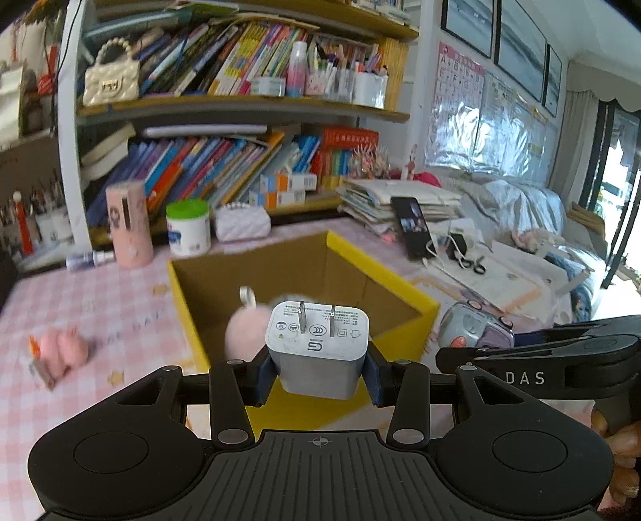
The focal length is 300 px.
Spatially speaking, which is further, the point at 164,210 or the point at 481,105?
the point at 481,105

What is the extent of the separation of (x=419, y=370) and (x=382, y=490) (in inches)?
2.16

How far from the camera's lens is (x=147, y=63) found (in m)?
0.449

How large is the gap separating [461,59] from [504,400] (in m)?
1.760

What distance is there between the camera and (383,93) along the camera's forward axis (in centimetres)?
74.1

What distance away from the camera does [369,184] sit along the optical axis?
2.487ft

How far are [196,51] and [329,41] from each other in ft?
1.206

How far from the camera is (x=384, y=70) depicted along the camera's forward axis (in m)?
0.701

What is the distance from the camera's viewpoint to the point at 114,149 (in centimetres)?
49.0

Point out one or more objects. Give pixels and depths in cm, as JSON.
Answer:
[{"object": "yellow cardboard box", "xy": [401, 283], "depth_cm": 34.4}, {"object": "pink cylinder", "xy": [130, 225], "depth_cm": 47.6}, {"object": "white plug charger", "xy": [319, 349], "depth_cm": 11.5}, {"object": "green-lidded tub", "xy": [188, 229], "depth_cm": 54.4}]

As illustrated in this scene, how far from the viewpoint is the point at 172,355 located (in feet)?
1.157

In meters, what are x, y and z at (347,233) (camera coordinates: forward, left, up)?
(0.764, -0.064, 0.113)

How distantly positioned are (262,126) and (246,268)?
0.480m

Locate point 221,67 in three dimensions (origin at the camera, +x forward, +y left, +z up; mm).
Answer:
(559, 240, 499)

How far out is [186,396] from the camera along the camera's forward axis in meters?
0.086

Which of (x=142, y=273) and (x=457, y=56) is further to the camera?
(x=457, y=56)

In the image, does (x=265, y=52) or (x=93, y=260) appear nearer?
(x=93, y=260)

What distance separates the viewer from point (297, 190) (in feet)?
2.569
